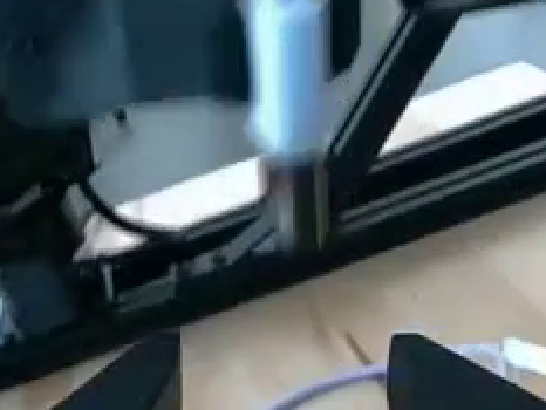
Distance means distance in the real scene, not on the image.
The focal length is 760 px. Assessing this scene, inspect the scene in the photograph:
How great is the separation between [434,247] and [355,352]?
8.7cm

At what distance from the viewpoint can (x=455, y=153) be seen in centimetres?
44.8

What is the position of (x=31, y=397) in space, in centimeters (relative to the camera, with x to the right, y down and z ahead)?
(-12.7, 10.1, 38.7)

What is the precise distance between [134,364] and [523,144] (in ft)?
1.32

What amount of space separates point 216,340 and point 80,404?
0.31 m

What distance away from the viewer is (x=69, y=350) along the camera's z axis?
0.40m

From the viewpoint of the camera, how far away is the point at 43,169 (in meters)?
0.36

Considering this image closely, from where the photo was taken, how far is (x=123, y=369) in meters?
0.09

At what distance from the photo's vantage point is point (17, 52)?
14.0 cm

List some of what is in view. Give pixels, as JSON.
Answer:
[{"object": "white connector", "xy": [287, 48]}]

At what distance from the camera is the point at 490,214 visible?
42.0 cm

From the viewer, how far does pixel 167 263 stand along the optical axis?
1.418 feet

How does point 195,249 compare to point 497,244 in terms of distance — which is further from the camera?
point 195,249

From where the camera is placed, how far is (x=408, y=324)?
0.36 m

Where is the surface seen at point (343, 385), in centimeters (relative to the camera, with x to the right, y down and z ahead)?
(3.0, 7.9, 33.3)

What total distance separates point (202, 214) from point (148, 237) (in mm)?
55

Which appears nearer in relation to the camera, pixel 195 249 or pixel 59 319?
pixel 59 319
